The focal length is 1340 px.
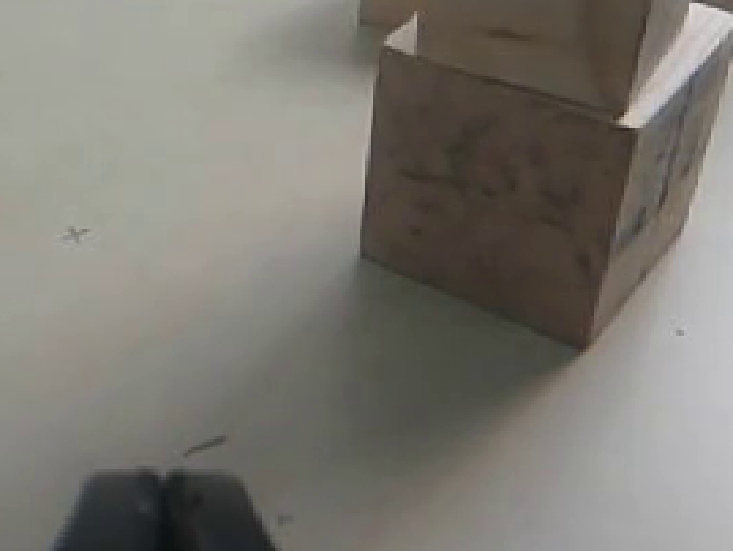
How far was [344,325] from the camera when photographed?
1.294 feet

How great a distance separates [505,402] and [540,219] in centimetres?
5.0

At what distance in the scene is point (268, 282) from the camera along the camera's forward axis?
0.407 meters

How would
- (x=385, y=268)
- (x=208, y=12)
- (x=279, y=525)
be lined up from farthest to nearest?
(x=208, y=12) > (x=385, y=268) > (x=279, y=525)

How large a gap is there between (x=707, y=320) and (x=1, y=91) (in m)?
0.259

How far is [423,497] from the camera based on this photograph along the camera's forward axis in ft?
1.133

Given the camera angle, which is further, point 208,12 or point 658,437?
point 208,12

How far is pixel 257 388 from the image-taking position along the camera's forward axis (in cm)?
37.1

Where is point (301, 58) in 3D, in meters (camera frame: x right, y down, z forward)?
(-0.025, -0.083, 0.512)

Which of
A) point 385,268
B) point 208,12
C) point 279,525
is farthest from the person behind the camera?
point 208,12

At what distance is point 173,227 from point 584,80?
14.4 cm

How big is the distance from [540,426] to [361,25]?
220mm

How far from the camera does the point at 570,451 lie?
14.31 inches

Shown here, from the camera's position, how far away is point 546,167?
36.5 cm

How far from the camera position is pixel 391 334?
0.393 meters

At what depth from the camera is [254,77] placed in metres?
0.500

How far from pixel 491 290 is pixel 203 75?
0.161 m

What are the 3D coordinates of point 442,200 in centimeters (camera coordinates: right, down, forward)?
(2.1, -2.1, 38.8)

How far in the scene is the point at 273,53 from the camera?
515 mm

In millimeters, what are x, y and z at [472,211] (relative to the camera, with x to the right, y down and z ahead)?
(29, -18, 385)

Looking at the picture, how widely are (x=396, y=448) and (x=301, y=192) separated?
0.381 ft

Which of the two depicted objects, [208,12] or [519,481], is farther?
[208,12]
